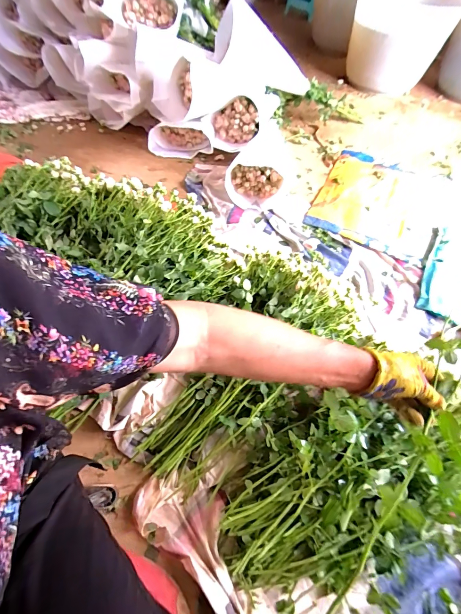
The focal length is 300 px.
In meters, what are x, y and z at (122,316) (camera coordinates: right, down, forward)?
(-0.083, 0.007, 0.227)

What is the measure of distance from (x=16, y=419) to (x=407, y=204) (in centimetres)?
134.0

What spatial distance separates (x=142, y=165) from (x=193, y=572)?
126.7cm

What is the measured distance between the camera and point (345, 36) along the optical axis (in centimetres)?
175.1

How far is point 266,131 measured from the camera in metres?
1.168

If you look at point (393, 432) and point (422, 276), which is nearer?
point (393, 432)

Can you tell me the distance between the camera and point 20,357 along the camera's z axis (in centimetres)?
16.8

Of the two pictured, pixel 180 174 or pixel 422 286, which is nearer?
pixel 422 286

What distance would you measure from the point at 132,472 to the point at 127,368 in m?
0.526

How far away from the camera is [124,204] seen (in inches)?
33.39

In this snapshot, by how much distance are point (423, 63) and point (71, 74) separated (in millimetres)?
1760

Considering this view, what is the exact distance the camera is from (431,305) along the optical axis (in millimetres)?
881

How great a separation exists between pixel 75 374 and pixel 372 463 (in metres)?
0.554

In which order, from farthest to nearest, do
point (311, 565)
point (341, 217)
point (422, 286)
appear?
point (341, 217)
point (422, 286)
point (311, 565)

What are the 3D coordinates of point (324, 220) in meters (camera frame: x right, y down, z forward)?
(0.335, -0.312, 1.062)

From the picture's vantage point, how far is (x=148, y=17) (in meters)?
1.162

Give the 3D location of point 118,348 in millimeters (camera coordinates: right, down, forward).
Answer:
(-79, 29, 210)

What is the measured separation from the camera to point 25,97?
136.0cm

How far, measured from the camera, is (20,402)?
186 mm

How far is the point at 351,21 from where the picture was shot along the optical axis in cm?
166.0

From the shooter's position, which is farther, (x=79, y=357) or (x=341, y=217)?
(x=341, y=217)

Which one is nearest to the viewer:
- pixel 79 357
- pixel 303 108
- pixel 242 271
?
pixel 79 357

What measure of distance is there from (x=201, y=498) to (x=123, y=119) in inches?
59.06
